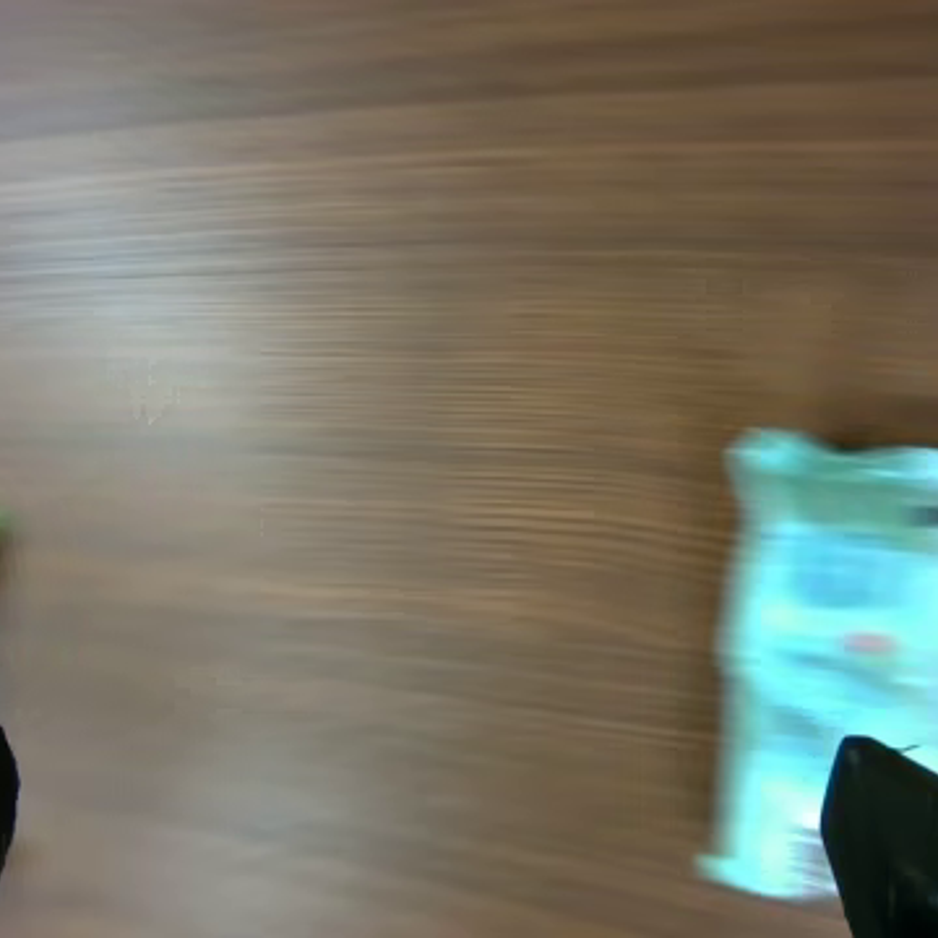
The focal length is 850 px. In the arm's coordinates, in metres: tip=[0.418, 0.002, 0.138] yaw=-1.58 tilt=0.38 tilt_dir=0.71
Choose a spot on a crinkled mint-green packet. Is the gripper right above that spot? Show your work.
Crinkled mint-green packet: pixel (934, 626)
Going straight down, the gripper lands at: (558, 517)
Gap right in the picture ≈ 0.090 m
Gap up in the picture ≈ -0.016 m
Picture right, in the arm's axes = (cos(yaw), sin(yaw)) = (cos(-1.58), sin(-1.58)) = (-0.009, -1.000)
Picture up, in the arm's axes = (-sin(yaw), cos(yaw)) = (1.000, -0.009)
Move = gap right * picture right + gap up * picture up = 0.090 * (-0.009, -1.000) + (-0.016) * (1.000, -0.009) = (-0.017, -0.090) m
New position = tip + move = (0.418, 0.002) + (-0.017, -0.090) = (0.401, -0.088) m
Distance to move = sqrt((-0.017)^2 + (-0.090)^2) = 0.092 m
Lined up (within 0.02 m)? 0.092 >= 0.02, so no
